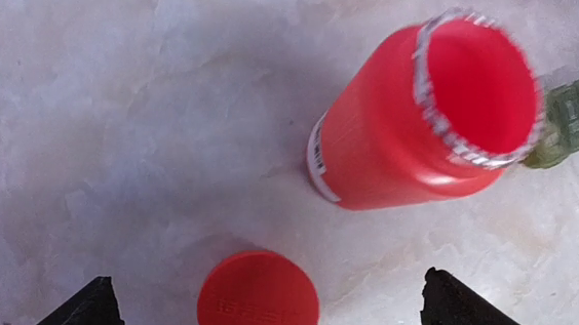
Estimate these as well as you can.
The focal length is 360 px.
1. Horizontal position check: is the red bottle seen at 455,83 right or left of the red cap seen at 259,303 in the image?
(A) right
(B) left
A
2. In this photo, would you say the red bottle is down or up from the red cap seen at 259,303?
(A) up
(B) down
A
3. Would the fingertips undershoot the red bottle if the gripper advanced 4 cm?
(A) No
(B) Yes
A
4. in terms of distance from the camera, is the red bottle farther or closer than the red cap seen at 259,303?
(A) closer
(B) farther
A
